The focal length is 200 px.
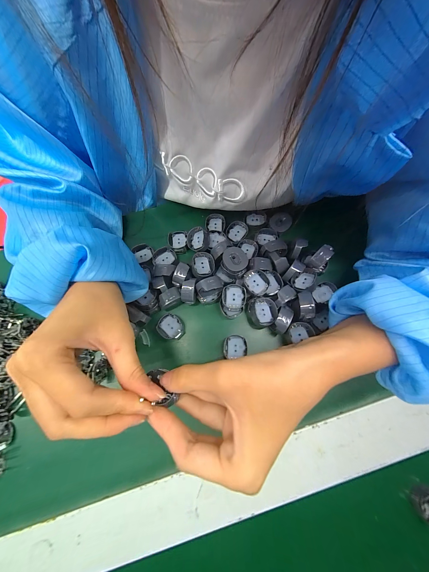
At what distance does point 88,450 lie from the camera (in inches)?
7.54

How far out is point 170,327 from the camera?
218 mm

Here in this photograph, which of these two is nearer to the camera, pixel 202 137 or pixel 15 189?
pixel 202 137

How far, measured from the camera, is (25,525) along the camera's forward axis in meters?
0.18

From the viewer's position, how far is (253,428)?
112 mm

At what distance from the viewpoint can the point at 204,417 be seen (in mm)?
147

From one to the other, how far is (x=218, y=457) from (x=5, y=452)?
0.23 m

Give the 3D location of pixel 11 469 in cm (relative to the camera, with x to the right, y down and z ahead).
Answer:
(-19.4, 17.5, 19.0)

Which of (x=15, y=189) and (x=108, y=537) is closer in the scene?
(x=108, y=537)

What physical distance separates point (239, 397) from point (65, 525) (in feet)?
0.71

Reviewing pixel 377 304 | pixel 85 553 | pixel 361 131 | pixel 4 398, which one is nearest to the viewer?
pixel 361 131

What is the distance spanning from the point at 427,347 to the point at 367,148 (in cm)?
12.1

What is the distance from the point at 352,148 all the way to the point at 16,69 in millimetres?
244

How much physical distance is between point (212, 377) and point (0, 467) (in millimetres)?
245

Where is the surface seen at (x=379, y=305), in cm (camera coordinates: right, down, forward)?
(11.0, 1.3, 13.3)

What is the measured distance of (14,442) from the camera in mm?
197

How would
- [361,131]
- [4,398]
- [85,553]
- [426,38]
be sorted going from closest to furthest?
[426,38] → [361,131] → [85,553] → [4,398]

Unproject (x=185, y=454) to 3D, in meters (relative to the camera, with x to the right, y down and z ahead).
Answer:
(-0.017, 0.103, 0.121)

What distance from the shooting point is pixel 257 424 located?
11.2 cm

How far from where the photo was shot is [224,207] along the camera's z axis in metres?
0.23

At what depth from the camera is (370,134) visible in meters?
0.11

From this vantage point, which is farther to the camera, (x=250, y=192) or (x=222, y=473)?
(x=250, y=192)
